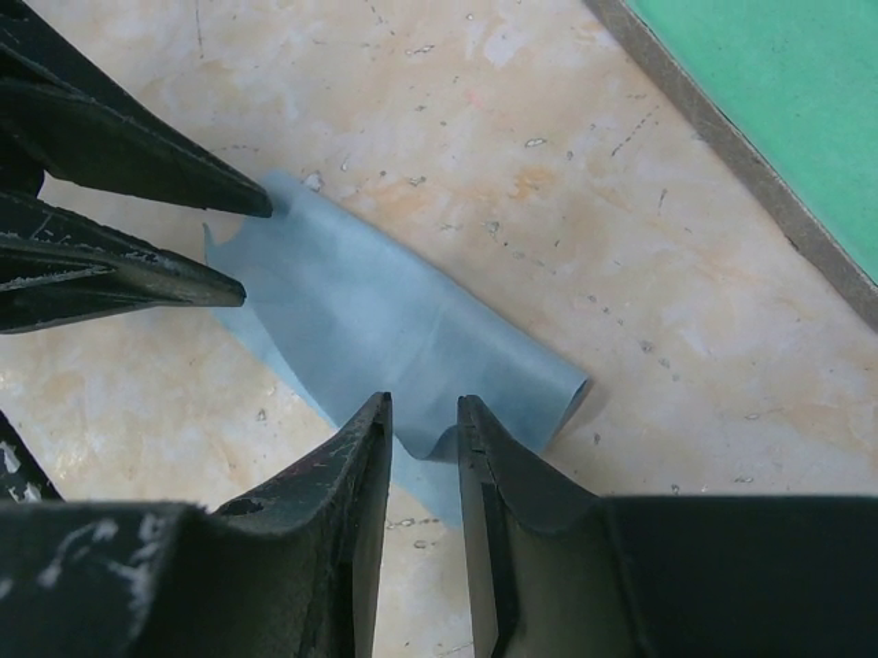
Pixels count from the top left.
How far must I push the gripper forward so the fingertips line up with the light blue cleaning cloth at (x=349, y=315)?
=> Roughly 4.7 cm ahead of the tips.
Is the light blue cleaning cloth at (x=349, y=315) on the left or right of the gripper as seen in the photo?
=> Left, I think.
